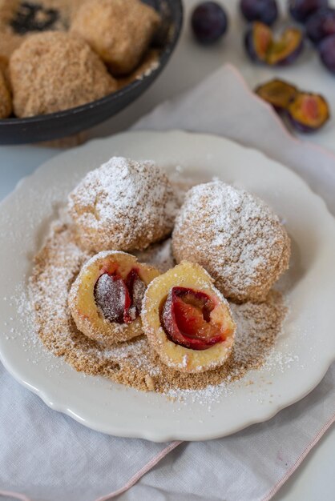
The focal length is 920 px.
Prompt: Guess how far the halved plum dumpling at <187, 319> is from the lens. Report lengths in centimetres. Leave out the unit.
Response: 50.7

Prompt: Estimate how far the halved plum dumpling at <187, 319> lies from the golden dumpling crust at <232, 240> in the physical scene. Report lengths in centimetres. Leave out the unit.
Response: 5.7

Prompt: What distance separates the spot at pixel <260, 302> from the spot at pixel <300, 152>? Report lengths in centimetres. Leave out the unit.
Response: 14.5

Prompt: Report the depth value at the golden dumpling crust at <232, 240>. Report lengths in centimetres. Leave out the unit.
Response: 53.2

Prompt: Please report the distance between the lens and the spot at pixel <190, 221>. Report lengths in centimetres. Leave out the unit.
Response: 54.1

Prompt: For the spot at pixel <260, 302> and the spot at pixel <300, 152>, which is farther from the camera?
Response: spot at pixel <300, 152>

Prompt: How far do you reckon the spot at pixel <308, 353> is from the spot at pixel <190, 221>? Report lengths in centimetres. Leave out the unit.
Response: 10.2

